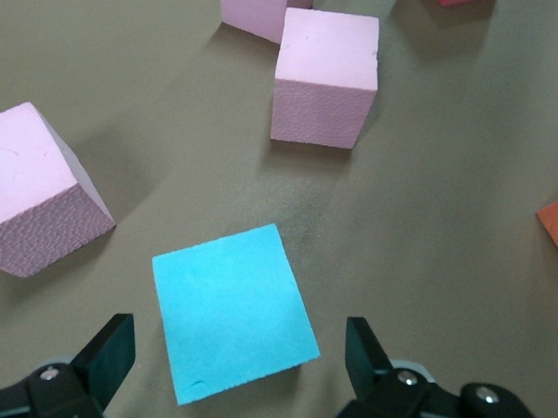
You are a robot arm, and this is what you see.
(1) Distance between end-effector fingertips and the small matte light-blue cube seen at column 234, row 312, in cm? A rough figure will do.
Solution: About 2cm.
